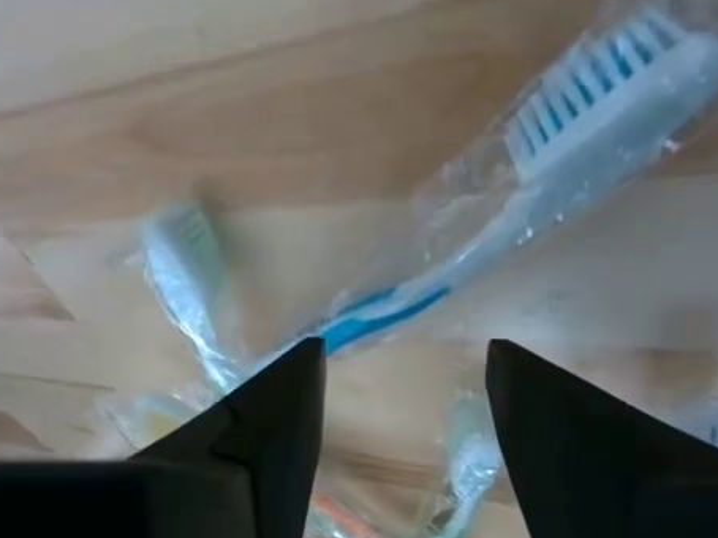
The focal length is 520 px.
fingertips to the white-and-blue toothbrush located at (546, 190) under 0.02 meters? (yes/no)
No
